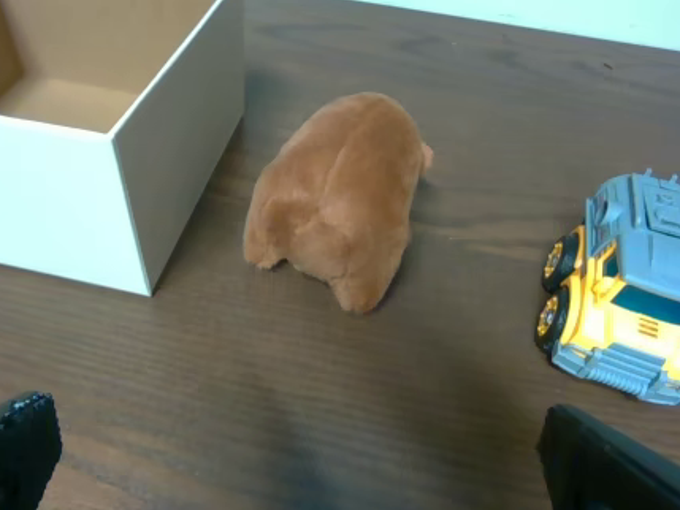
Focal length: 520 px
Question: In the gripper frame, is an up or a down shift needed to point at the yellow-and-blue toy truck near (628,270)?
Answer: Down.

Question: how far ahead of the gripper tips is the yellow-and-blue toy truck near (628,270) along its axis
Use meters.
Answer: 0.126 meters.

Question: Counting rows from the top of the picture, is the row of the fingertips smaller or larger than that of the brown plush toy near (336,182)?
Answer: Larger.

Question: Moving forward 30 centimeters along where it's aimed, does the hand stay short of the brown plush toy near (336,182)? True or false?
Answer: False.

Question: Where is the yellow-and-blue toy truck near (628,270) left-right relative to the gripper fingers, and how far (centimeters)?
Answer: Right 14.3 centimeters.

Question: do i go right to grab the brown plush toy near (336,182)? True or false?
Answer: True.

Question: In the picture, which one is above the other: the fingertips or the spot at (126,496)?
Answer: The fingertips.

